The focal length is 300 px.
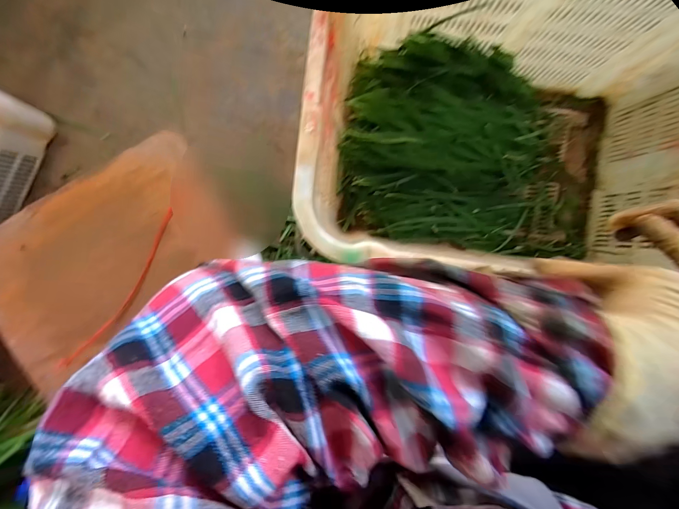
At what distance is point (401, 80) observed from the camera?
589 mm

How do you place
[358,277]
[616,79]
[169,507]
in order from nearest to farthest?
[169,507] → [358,277] → [616,79]

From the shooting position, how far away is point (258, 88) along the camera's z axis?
667 mm

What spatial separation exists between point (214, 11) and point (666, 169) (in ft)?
3.084

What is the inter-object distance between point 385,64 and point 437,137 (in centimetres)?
17.8

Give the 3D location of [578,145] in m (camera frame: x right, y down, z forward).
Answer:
(0.533, -0.243, 0.676)

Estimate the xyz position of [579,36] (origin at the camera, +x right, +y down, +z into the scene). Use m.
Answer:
(0.424, -0.386, 0.535)

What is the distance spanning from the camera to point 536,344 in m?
0.124

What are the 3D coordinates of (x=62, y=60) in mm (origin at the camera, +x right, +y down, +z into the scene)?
(-607, -425, 665)

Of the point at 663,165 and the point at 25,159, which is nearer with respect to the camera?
the point at 663,165

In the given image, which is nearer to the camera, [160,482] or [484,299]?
[160,482]

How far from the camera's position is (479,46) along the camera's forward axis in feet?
1.905

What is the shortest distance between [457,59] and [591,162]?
395 mm

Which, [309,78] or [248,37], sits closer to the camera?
[309,78]

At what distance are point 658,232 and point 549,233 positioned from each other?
451 mm

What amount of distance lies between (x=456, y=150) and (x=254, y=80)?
46.0 centimetres

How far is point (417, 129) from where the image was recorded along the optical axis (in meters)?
0.589

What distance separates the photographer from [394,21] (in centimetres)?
54.6

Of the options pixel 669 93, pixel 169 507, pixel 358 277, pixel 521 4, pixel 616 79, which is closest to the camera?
pixel 169 507

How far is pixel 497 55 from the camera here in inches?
23.06

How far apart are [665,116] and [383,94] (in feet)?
1.677

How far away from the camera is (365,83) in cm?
60.5

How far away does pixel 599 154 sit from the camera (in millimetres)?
665
